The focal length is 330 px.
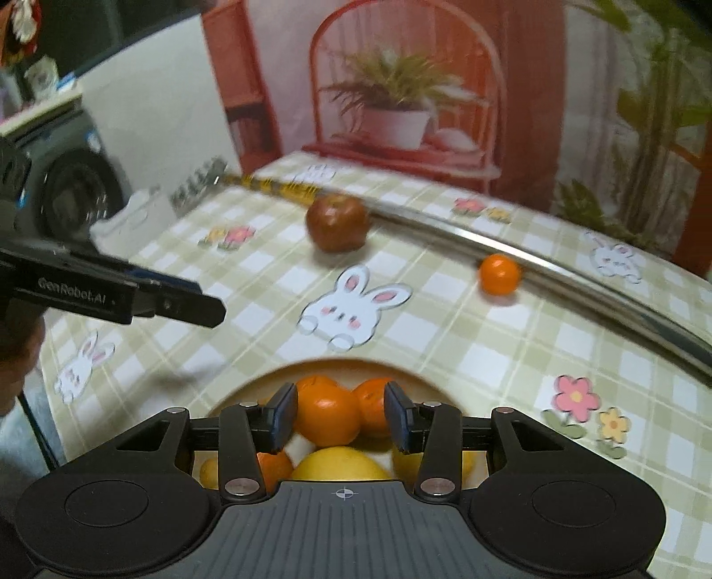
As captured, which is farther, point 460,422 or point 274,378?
point 274,378

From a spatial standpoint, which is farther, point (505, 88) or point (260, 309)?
point (505, 88)

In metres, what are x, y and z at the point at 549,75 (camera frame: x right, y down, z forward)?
(0.377, -0.437, 0.408)

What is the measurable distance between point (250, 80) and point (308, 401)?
933 mm

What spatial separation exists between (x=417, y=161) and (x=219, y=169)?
0.456 m

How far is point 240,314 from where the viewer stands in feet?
1.160

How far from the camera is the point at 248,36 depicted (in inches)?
24.89

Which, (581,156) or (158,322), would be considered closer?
(158,322)

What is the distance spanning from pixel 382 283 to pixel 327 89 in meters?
0.613

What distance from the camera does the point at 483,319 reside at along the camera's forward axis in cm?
29.7

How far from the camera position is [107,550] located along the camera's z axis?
0.105ft

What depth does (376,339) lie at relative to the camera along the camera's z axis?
30.4cm

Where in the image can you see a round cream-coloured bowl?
[249, 383]

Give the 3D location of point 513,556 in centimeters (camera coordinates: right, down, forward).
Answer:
(2.6, 3.8, 3.7)

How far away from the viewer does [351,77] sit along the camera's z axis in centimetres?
62.9

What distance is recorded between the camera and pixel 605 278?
1.028 ft

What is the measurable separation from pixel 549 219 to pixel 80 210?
1.837m

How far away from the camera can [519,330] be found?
280 millimetres
